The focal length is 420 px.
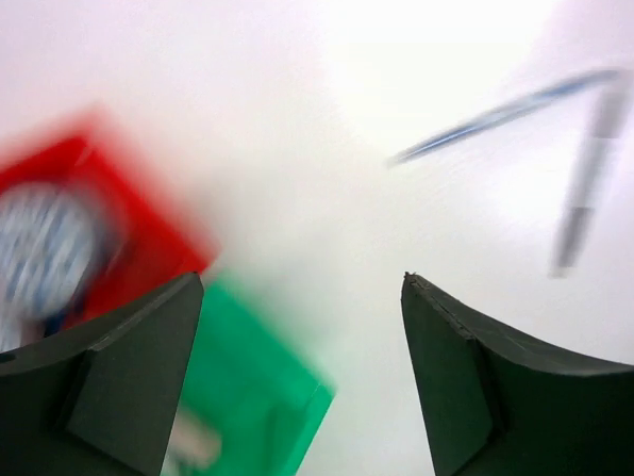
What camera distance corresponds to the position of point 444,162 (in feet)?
0.95

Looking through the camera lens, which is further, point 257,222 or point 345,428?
point 345,428

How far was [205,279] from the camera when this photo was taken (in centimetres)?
30.7

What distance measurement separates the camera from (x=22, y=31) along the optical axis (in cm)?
27.0

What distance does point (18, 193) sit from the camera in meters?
0.23

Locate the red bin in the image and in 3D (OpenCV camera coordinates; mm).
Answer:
(100,190), at (-133, -29, 254)

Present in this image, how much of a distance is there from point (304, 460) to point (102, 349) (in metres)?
0.31

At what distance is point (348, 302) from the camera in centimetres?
31.3

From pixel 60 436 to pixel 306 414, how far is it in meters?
0.23

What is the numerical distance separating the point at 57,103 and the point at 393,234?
24.9 cm

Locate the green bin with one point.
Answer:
[260,392]

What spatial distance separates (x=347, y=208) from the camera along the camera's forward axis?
29.7cm

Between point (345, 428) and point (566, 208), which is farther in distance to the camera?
point (345, 428)

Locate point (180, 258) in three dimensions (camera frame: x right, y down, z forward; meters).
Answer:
(-0.087, 0.013, 0.264)

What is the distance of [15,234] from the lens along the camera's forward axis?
0.735 feet

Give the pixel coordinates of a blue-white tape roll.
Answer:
[36, 243]

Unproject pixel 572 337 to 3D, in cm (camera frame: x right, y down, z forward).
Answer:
(19.7, 7.6, 31.9)

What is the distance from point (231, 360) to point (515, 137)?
0.863ft

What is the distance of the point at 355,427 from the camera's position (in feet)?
1.10

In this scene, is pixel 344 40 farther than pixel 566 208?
No
